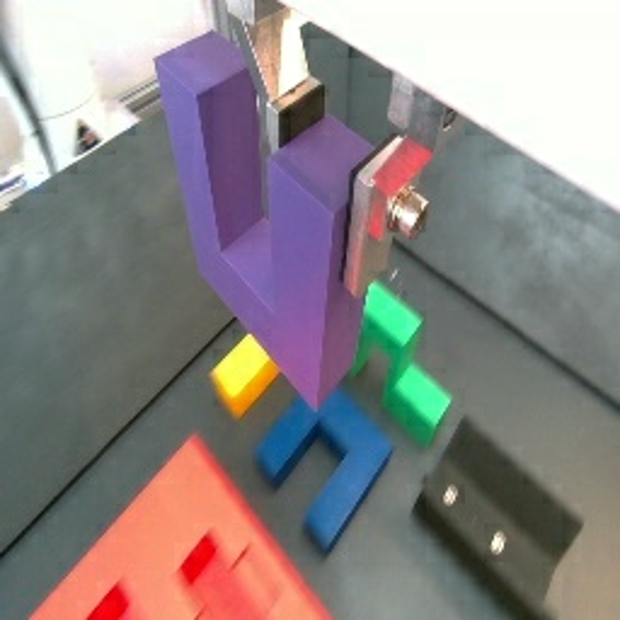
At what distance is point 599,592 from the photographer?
343mm

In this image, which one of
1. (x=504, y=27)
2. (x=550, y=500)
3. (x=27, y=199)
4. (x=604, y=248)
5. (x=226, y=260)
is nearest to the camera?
(x=504, y=27)

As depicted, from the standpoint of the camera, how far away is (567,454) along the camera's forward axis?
405 mm

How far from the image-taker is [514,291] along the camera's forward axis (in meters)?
0.48

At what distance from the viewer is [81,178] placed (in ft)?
1.30

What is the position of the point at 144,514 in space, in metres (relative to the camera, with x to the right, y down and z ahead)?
(-0.138, 0.132, 0.329)

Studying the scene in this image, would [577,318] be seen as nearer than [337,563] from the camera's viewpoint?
No

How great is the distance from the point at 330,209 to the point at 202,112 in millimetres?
75

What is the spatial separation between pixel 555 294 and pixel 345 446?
299 mm

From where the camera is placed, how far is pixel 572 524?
34.0 cm

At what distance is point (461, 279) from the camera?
1.679 feet

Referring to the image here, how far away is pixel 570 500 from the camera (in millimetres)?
383

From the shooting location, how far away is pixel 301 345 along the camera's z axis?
18.5 centimetres

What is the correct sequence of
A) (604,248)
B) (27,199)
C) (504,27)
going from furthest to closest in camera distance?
1. (604,248)
2. (27,199)
3. (504,27)

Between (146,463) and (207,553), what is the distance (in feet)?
0.37

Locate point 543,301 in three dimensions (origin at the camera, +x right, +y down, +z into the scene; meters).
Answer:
(0.296, -0.010, 0.462)

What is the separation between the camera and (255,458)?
40.9cm

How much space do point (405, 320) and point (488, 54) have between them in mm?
316

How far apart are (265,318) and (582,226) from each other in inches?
17.06

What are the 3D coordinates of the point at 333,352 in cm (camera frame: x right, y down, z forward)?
(1.5, 1.4, 18.4)

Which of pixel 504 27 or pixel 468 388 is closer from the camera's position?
pixel 504 27

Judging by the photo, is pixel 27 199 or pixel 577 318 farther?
pixel 577 318

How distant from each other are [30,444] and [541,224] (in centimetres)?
60.1
